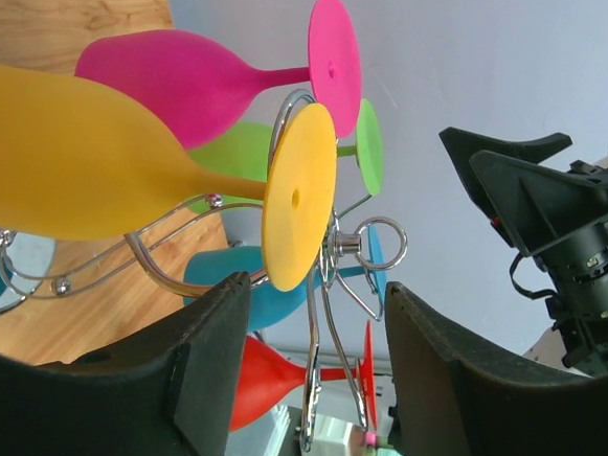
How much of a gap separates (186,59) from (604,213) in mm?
288

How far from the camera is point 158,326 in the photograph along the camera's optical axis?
93 mm

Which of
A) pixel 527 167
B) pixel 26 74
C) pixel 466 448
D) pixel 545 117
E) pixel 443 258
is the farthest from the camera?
pixel 443 258

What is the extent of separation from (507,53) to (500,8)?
6.1 centimetres

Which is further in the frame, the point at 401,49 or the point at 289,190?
the point at 401,49

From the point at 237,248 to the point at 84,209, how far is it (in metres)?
0.211

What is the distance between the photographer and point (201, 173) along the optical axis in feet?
0.601

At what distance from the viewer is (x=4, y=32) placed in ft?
1.271

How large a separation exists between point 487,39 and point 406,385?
0.617 meters

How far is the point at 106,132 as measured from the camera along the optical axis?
16.9 cm

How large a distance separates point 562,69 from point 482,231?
275 millimetres

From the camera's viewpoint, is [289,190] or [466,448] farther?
[289,190]

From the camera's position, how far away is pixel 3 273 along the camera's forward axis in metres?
0.344

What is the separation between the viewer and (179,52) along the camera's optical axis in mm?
245

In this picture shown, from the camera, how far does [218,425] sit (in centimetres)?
9.7

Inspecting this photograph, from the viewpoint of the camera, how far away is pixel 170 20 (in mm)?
626

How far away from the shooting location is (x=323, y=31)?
21.0 cm

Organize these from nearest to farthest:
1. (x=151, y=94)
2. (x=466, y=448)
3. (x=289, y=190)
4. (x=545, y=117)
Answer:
(x=466, y=448), (x=289, y=190), (x=151, y=94), (x=545, y=117)

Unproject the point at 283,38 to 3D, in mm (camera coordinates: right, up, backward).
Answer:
(-34, 304, -655)

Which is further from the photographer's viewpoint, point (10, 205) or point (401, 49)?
point (401, 49)

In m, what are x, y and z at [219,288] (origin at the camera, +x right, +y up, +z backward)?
(-0.026, -0.018, -0.125)

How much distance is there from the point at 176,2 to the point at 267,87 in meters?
0.552

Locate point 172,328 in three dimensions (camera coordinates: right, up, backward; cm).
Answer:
(-2.9, -2.2, -9.1)
